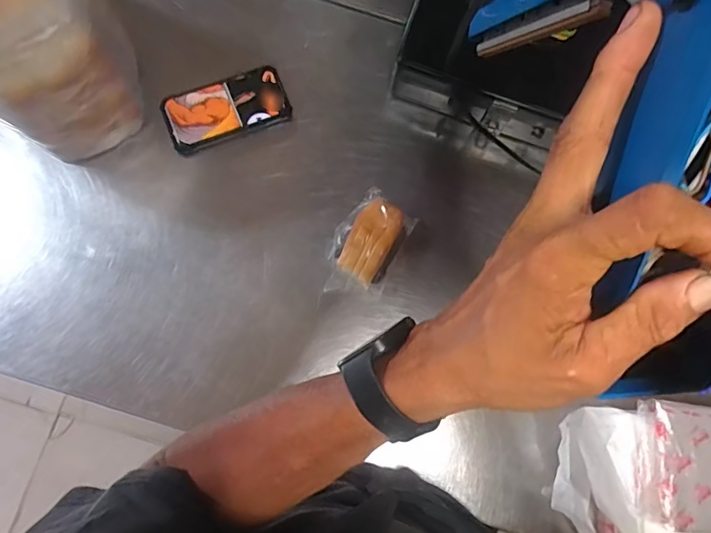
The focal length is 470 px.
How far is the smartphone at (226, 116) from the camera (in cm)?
63.2
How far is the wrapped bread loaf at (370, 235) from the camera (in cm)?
60.0
